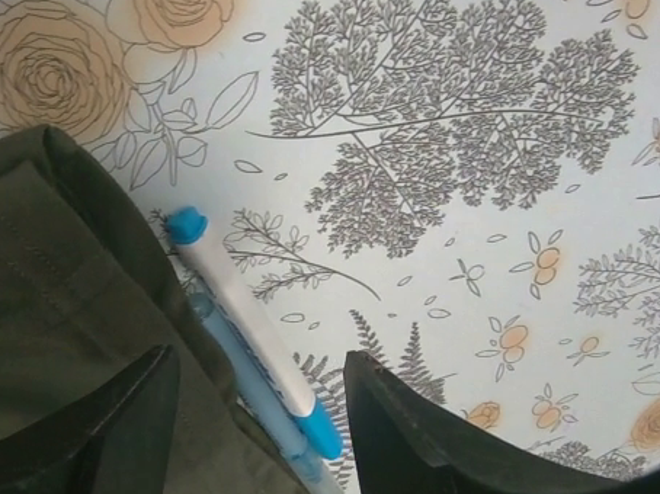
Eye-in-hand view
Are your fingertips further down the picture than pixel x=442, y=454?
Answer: no
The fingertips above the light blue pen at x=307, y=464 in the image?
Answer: yes
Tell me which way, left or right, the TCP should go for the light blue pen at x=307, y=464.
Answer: right
